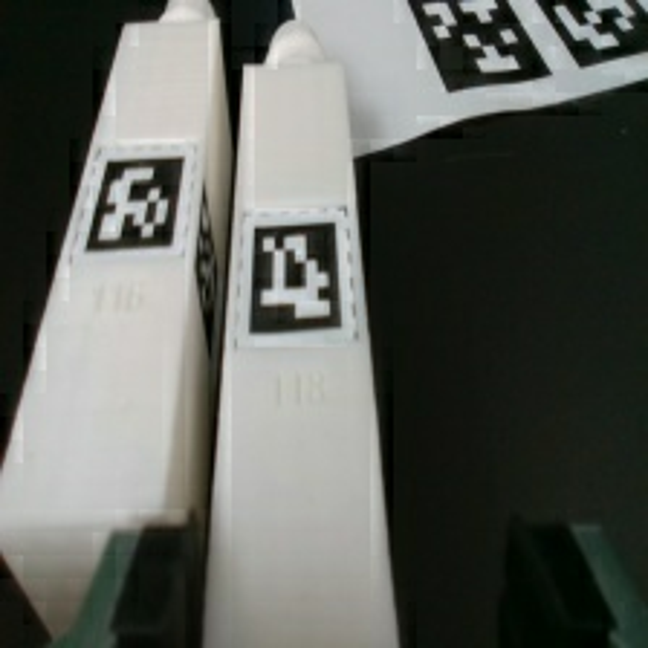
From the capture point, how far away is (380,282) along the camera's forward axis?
146mm

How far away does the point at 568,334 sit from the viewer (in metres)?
0.138

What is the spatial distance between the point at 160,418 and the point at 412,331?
0.077 metres

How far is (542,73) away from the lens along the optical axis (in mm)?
193

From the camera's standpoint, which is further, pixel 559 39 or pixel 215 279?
pixel 559 39

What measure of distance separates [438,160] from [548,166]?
40 millimetres

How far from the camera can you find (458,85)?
188 millimetres

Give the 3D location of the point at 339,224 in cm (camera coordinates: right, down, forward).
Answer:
(0.3, -1.3, 11.2)

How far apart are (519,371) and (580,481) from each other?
23mm

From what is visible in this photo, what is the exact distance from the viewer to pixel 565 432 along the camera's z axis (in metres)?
0.124

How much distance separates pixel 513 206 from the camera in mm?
160

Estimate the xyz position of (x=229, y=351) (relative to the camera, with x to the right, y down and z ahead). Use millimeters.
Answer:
(-21, 4, 96)

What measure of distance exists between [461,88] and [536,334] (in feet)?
0.245

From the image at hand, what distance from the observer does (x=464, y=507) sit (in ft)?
0.379

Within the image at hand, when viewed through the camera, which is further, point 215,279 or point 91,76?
point 91,76

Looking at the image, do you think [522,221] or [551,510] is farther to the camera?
[522,221]

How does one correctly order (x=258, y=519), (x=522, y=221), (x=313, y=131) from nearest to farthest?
(x=258, y=519) → (x=313, y=131) → (x=522, y=221)

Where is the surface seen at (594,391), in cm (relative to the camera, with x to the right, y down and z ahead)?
(7.5, 1.2, 12.9)

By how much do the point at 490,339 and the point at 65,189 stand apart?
14.9cm

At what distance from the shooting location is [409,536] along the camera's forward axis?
113mm

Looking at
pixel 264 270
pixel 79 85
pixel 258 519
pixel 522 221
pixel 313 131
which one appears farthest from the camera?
pixel 79 85

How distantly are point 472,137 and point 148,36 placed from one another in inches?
4.61

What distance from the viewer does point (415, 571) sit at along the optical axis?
0.358 feet
